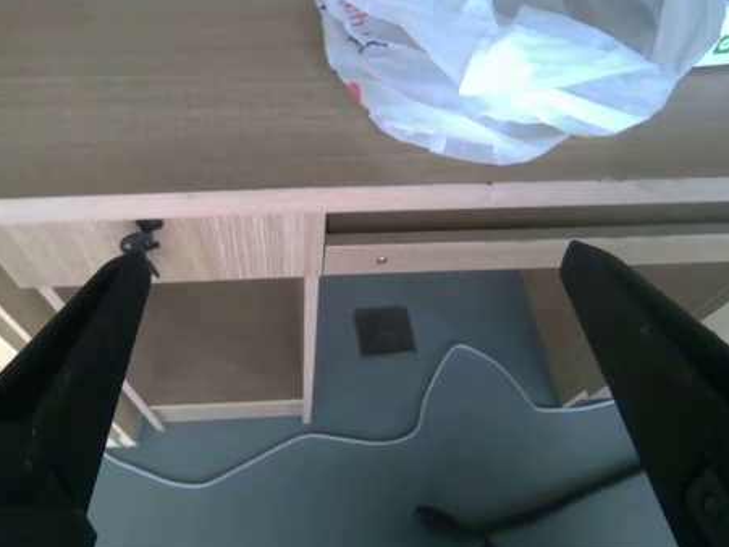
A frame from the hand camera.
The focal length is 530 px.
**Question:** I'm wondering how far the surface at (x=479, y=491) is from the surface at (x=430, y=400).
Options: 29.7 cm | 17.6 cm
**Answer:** 17.6 cm

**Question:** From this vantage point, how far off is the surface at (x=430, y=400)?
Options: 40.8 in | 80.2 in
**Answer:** 40.8 in

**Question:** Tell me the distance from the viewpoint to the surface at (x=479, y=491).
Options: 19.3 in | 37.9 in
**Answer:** 37.9 in

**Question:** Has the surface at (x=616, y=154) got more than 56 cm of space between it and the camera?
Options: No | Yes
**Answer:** No

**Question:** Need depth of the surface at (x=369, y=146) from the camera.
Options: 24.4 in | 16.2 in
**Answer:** 16.2 in

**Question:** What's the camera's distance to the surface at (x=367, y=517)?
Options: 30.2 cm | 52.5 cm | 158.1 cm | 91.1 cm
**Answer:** 91.1 cm

